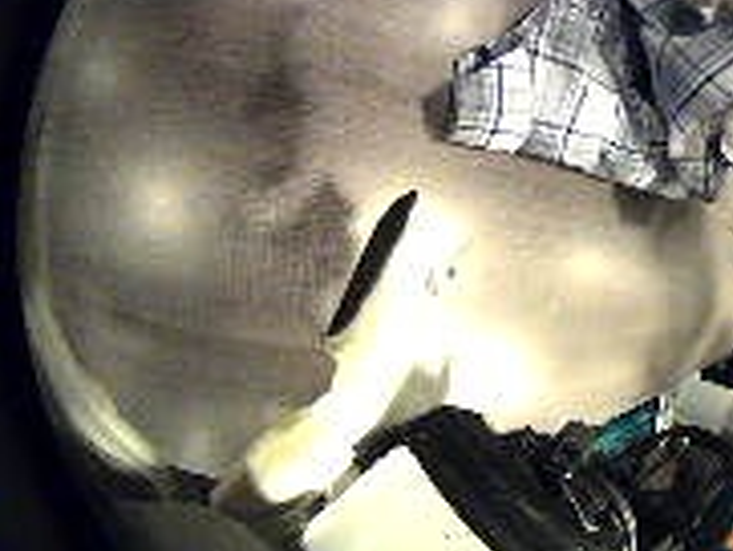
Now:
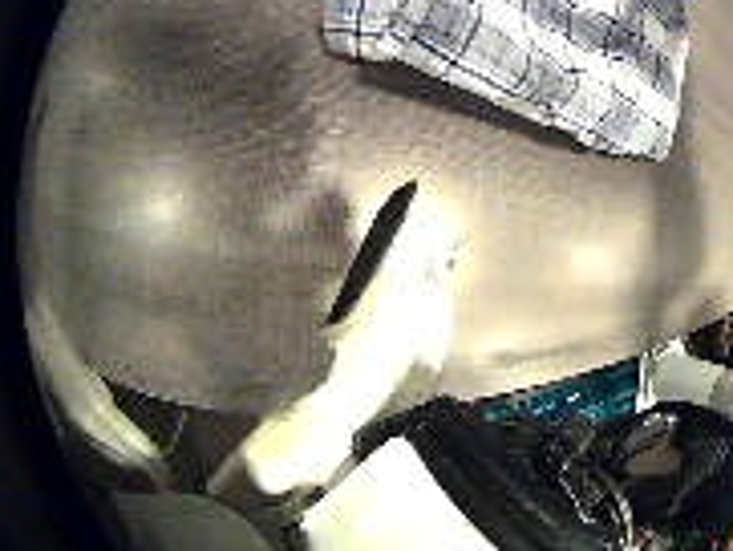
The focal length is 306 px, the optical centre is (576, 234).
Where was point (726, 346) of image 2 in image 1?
[724, 361]
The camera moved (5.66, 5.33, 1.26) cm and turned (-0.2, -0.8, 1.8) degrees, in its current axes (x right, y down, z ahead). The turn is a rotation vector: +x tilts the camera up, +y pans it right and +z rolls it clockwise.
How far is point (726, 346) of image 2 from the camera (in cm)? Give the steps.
Match in image 1: (724, 361)
Lens distortion: too large to triangulate
Depth ≈ 220.8 cm
